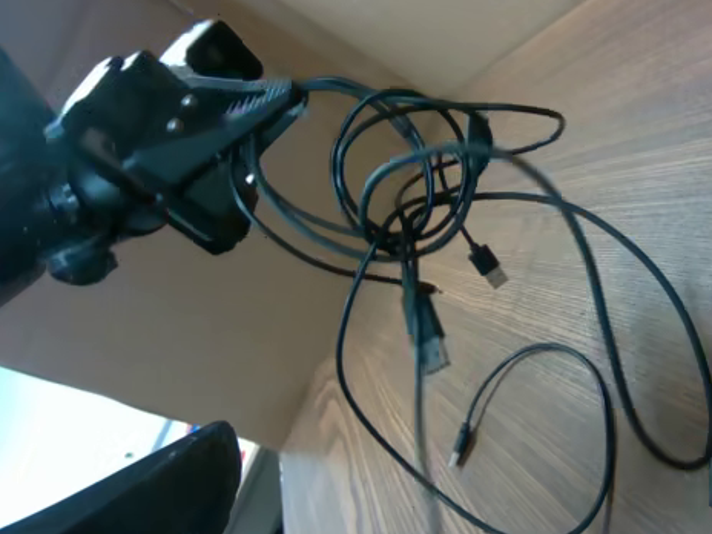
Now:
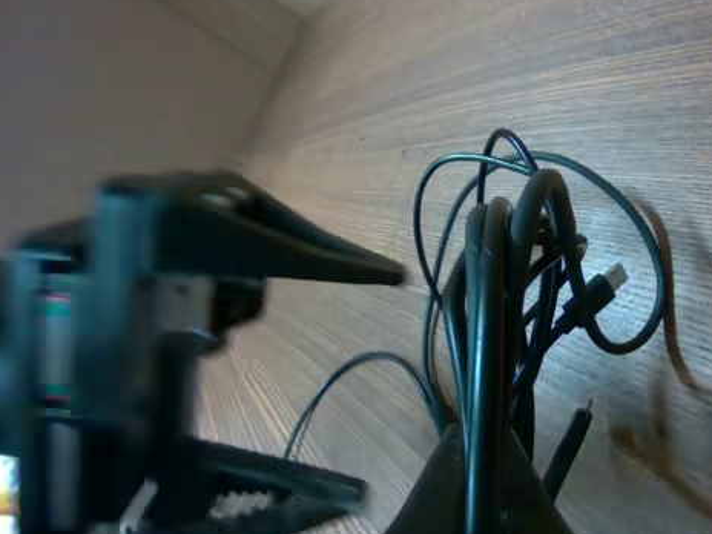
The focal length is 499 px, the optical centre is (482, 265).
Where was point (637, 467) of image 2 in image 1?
out of view
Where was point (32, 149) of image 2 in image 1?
hidden
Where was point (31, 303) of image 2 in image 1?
moved
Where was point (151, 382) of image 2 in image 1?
moved
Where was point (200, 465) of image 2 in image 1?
moved
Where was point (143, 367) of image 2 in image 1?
moved
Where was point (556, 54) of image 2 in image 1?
[660, 135]
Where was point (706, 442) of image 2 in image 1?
out of view
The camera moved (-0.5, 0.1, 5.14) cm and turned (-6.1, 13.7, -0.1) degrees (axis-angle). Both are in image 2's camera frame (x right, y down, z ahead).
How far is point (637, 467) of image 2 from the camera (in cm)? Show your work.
In image 1: out of view, so can't triangulate
Depth ≈ 17.5 cm
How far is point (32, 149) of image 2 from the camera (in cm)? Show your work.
In image 1: hidden, so can't triangulate
Depth ≈ 72.6 cm
